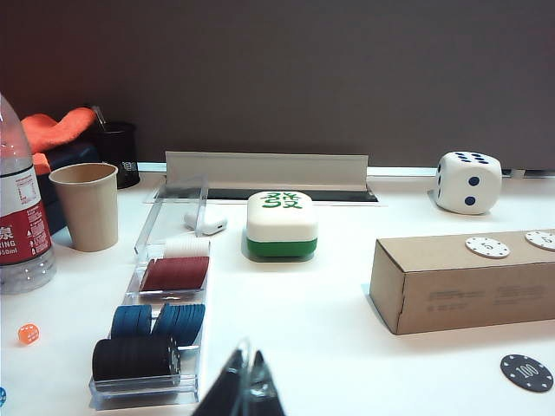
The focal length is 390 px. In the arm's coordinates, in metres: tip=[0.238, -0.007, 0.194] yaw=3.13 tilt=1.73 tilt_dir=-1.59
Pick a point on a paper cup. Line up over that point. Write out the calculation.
Paper cup: at (84, 204)
Where the gripper would land: below the image
Gap right in the image: about -0.226 m
Gap up in the image: about 0.357 m
Image right, in the arm's axes = (cos(yaw), sin(yaw)) = (cos(3.13), sin(3.13)) = (-1.000, 0.012)
Image up, in the arm's axes = (-sin(yaw), cos(yaw)) = (-0.012, -1.000)
Move = gap right * image right + gap up * image up = -0.226 * (-1.000, 0.012) + 0.357 * (-0.012, -1.000) = (0.222, -0.360) m
Target = tip + move = (0.238, -0.007) + (0.222, -0.360) = (0.460, -0.367) m
Length of the move = sqrt(0.222^2 + (-0.360)^2) = 0.423 m
Lined up to begin with (within 0.02 m)? 0.423 >= 0.02, so no
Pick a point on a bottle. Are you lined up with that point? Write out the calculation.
Bottle: at (20, 217)
Where the gripper would land: below the image
Gap right in the image: about -0.247 m
Gap up in the image: about 0.277 m
Image right, in the arm's axes = (cos(yaw), sin(yaw)) = (cos(3.13), sin(3.13)) = (-1.000, 0.012)
Image up, in the arm's axes = (-sin(yaw), cos(yaw)) = (-0.012, -1.000)
Move = gap right * image right + gap up * image up = -0.247 * (-1.000, 0.012) + 0.277 * (-0.012, -1.000) = (0.244, -0.280) m
Target = tip + move = (0.238, -0.007) + (0.244, -0.280) = (0.482, -0.287) m
Length of the move = sqrt(0.244^2 + (-0.280)^2) = 0.371 m
Lined up (within 0.02 m)? 0.371 >= 0.02, so no
